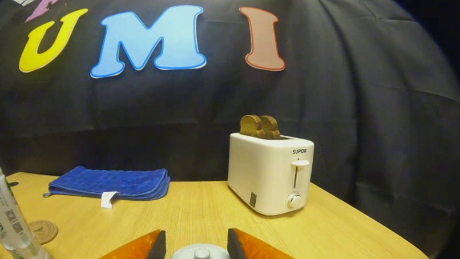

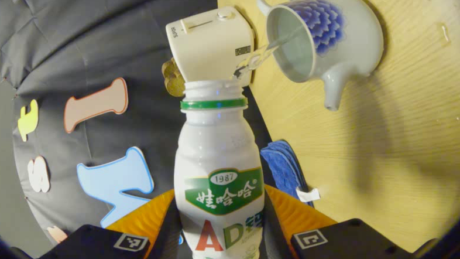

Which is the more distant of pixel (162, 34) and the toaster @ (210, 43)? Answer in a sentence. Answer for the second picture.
Comparing pixel (162, 34) with the toaster @ (210, 43), the object at greater depth is pixel (162, 34).
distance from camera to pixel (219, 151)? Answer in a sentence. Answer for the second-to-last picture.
Pixel (219, 151) sits 54.5 centimetres from the camera.
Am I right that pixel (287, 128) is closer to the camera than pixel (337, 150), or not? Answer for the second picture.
no
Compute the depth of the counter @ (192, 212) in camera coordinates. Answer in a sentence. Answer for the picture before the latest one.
Looking through the camera, the counter @ (192, 212) is about 32.1 centimetres away.
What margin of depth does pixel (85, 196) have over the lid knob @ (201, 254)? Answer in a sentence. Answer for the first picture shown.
Along the optical axis, pixel (85, 196) is offset behind the lid knob @ (201, 254) by 20.0 centimetres.
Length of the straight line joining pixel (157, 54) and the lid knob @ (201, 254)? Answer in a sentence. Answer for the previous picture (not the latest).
From pixel (157, 54) to the lid knob @ (201, 254) it is 56.0 centimetres.
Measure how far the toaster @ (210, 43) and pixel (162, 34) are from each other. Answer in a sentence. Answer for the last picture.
The toaster @ (210, 43) and pixel (162, 34) are 24.2 centimetres apart.
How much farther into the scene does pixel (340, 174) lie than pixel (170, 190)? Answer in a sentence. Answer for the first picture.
Behind pixel (170, 190), at a greater camera distance, sits pixel (340, 174), by 6.9 centimetres.
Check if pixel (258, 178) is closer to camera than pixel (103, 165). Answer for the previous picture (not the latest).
yes
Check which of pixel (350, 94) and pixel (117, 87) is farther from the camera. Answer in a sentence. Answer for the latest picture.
Of pixel (350, 94) and pixel (117, 87), the one sitting further away is pixel (117, 87).
